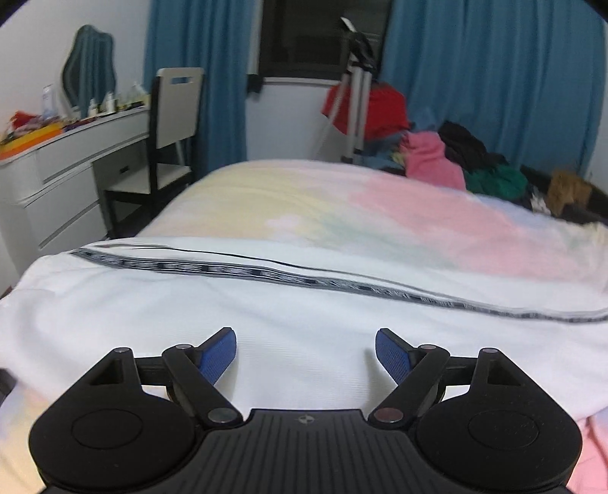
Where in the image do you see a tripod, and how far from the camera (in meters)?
(353, 95), 0.997 meters

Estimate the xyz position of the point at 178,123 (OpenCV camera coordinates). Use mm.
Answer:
(-622, -682, 1145)

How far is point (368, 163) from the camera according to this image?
54.73 inches

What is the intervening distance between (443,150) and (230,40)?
1429 mm

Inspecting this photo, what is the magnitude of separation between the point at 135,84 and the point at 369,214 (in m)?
1.78

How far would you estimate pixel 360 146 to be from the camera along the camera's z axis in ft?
4.27

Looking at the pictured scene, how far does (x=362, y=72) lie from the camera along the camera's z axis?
941 mm

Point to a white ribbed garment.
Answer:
(266,304)

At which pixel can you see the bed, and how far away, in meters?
(417, 213), 0.506 meters

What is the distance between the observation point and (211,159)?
5.890 ft

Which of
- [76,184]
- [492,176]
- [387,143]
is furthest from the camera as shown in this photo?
[387,143]

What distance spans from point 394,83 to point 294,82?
62.0 centimetres

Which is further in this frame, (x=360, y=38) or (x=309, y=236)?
(x=360, y=38)

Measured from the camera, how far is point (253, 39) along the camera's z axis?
1.41 metres

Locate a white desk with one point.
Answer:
(57, 163)

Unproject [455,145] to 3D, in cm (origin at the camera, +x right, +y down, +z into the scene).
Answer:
(77.9, -62.7, 125.4)

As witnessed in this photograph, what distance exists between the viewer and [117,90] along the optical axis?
134.4 cm

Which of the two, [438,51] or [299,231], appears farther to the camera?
[438,51]

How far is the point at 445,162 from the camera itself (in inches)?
47.88

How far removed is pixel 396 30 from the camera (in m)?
1.10

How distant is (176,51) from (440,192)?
6.468ft
